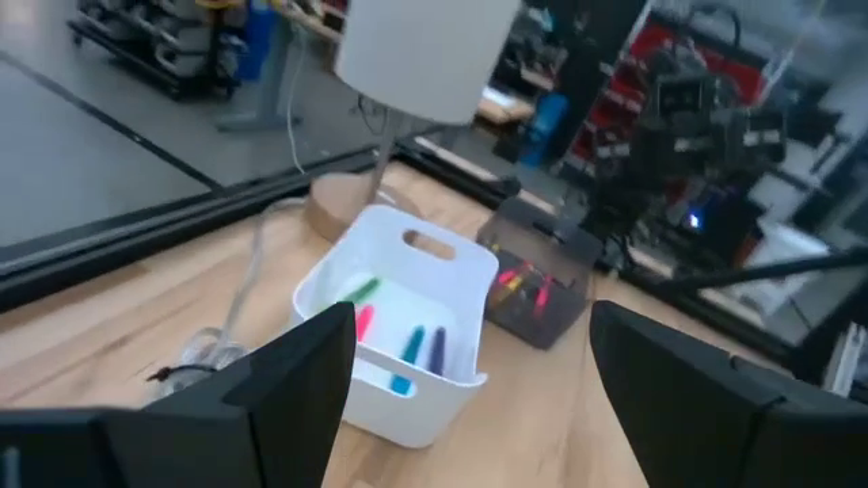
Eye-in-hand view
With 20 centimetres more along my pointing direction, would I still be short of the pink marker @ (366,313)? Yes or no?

yes

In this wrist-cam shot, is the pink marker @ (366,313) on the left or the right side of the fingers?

Left.

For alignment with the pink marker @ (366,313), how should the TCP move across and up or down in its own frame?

Left 7.7 centimetres and down 14.2 centimetres.

